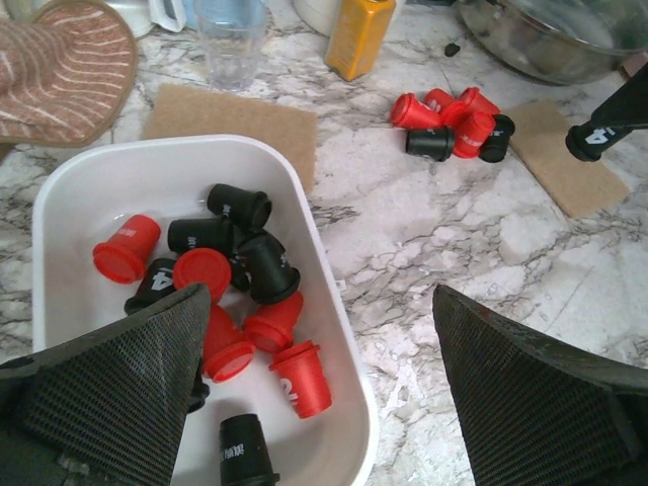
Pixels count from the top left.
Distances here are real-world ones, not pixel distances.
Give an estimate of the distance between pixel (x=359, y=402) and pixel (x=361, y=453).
2.6 centimetres.

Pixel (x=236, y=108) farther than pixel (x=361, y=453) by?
16.1 centimetres.

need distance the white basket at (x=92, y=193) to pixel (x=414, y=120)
29.5 centimetres.

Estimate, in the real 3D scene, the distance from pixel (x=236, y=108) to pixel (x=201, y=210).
11.4 centimetres.

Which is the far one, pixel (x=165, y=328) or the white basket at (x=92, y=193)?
The white basket at (x=92, y=193).

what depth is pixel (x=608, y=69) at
47.9 centimetres.

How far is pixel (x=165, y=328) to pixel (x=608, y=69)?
58.8 centimetres.

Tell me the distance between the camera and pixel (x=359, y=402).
22.2 centimetres.

